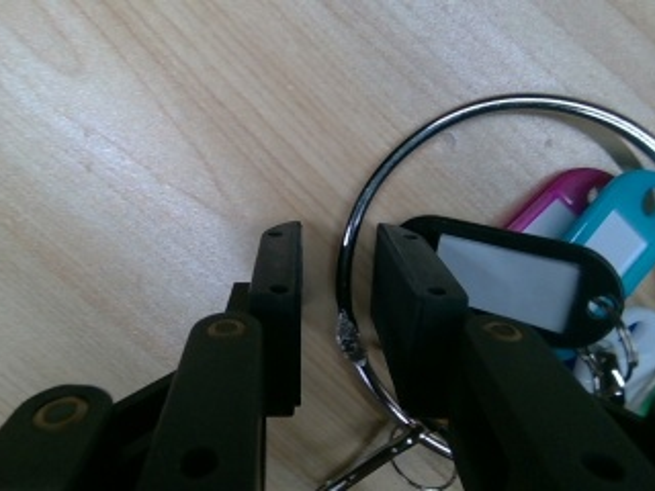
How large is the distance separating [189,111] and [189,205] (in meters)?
0.022

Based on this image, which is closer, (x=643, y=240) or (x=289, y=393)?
(x=289, y=393)

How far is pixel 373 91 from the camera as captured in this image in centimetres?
10.3

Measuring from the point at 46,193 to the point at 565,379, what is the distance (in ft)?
0.375

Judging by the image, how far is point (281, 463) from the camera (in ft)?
0.396

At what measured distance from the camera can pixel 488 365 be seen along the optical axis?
0.205 feet

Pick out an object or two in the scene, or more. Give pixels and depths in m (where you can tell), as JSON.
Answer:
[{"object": "shiny metal key ring", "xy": [486, 107]}, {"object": "black tag", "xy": [527, 279], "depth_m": 0.096}]

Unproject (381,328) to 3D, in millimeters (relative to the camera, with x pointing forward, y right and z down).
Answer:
(88, 10, 16)

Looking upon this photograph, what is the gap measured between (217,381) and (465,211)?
74 mm

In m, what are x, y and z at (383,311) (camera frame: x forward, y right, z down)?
(0.087, 0.011, 0.013)

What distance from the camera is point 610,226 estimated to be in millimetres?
98

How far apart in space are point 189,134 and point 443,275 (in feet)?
0.219

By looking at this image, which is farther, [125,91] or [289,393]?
[125,91]

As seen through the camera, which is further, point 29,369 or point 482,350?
point 29,369

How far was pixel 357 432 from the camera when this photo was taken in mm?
119

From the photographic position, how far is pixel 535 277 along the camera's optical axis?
3.76 inches

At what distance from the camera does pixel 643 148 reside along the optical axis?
0.102m

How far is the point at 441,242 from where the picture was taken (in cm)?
9.6
